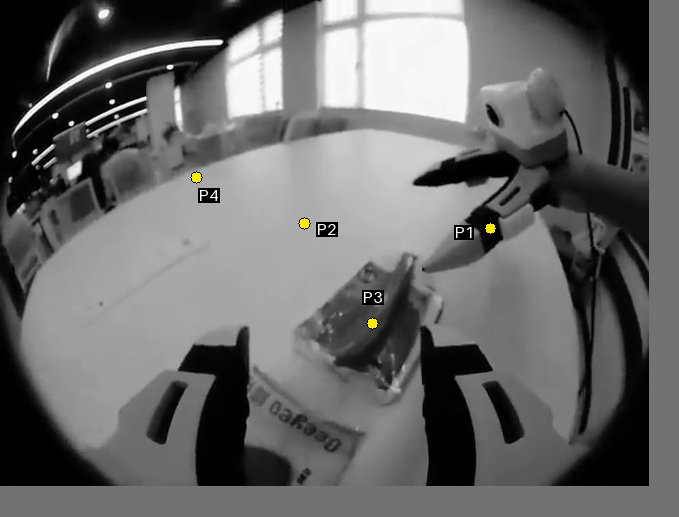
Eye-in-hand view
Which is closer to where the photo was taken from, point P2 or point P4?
point P2

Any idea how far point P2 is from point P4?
570 millimetres

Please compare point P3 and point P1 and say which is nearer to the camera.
point P1

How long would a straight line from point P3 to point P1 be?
117 millimetres

